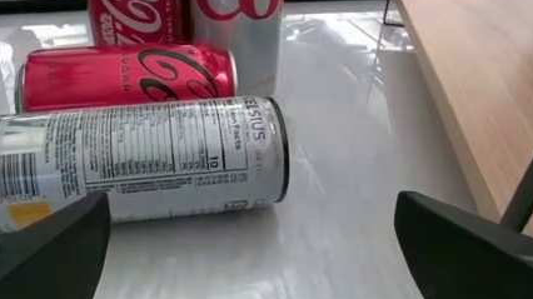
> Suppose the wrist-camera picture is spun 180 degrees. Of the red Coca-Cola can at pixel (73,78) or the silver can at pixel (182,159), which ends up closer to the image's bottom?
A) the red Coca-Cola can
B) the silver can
A
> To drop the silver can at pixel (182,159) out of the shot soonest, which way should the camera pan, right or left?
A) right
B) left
A
